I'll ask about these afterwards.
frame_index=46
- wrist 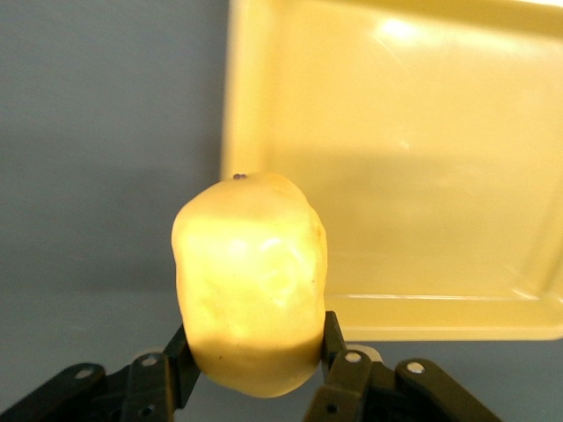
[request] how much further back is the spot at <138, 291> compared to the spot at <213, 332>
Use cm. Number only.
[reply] 14.0
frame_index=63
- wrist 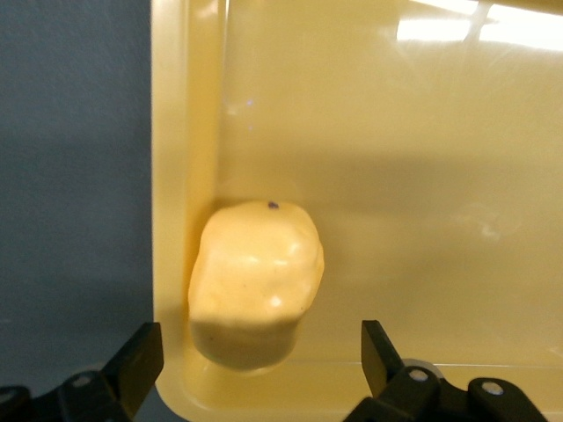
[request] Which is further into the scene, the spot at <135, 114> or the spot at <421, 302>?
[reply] spot at <421, 302>
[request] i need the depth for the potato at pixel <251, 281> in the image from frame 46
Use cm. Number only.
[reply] 11.5
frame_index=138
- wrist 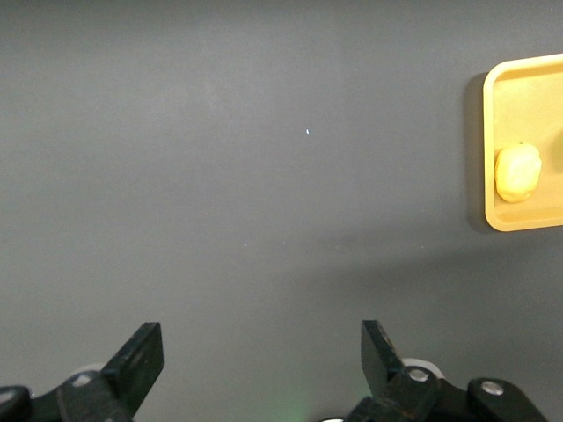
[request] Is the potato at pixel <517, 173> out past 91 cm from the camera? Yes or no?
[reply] No.
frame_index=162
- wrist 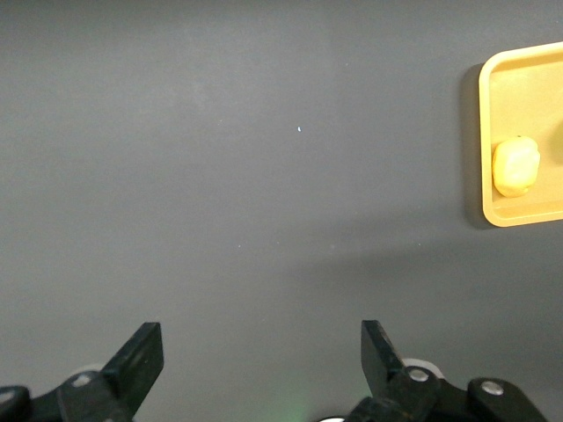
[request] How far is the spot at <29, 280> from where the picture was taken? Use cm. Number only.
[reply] 60.9
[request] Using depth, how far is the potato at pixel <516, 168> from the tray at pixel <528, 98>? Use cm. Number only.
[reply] 11.7
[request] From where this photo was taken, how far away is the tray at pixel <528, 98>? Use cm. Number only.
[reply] 52.0
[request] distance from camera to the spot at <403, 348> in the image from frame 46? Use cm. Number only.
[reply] 32.3
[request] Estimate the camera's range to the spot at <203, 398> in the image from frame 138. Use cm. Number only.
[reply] 65.4
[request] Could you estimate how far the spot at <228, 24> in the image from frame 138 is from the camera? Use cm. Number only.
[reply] 52.9
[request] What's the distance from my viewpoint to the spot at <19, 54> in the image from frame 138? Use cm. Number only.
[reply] 54.5
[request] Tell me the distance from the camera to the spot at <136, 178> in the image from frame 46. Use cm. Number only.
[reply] 23.3
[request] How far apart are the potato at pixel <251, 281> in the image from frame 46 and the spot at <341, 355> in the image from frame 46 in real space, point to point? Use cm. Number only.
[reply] 4.0
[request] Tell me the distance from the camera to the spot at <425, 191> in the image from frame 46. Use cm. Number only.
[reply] 26.2
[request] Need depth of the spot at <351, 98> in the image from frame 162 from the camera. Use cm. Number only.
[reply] 53.0
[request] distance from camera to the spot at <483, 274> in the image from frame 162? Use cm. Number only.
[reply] 58.3
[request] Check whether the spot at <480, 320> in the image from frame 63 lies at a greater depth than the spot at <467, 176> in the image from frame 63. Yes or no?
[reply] Yes.
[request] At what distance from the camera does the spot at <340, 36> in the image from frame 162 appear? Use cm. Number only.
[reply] 51.2
